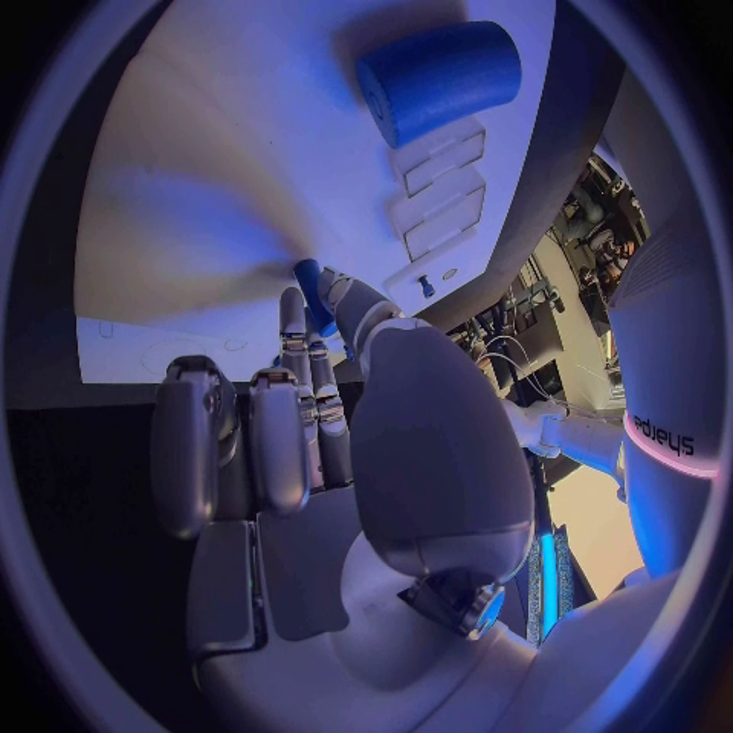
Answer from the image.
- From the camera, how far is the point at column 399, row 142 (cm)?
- 5.8 cm
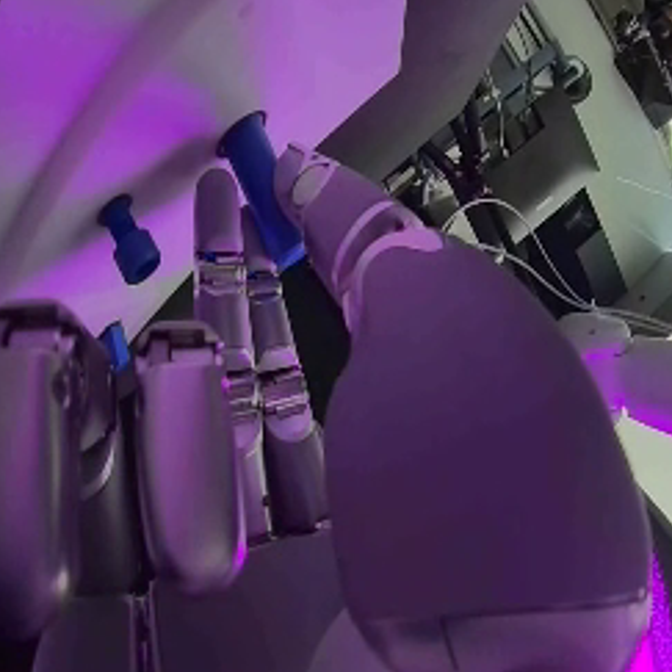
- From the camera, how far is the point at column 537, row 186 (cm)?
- 128.0 cm
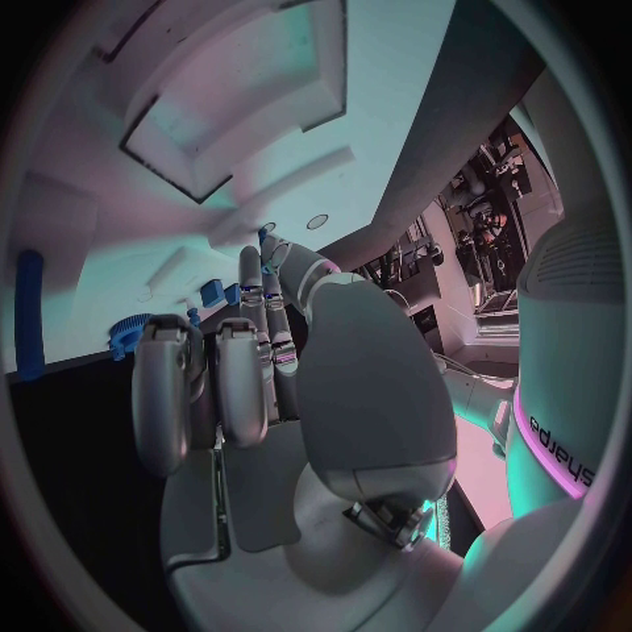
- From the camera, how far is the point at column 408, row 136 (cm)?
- 9.5 cm
